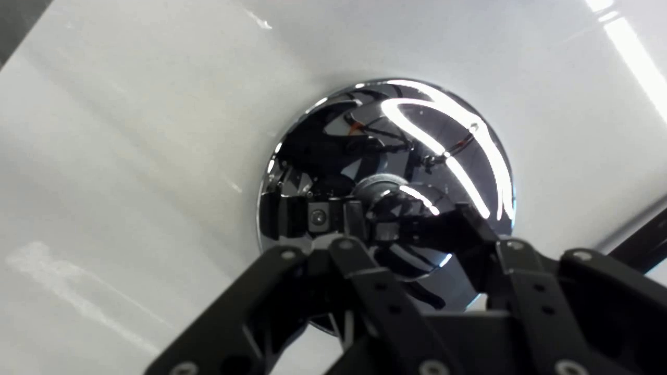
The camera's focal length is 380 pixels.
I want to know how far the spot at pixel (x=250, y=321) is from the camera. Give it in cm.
9.1
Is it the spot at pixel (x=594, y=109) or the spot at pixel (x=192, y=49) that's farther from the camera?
spot at pixel (x=594, y=109)
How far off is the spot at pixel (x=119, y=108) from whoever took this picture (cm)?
17.7
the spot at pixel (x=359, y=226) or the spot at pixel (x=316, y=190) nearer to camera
spot at pixel (x=359, y=226)
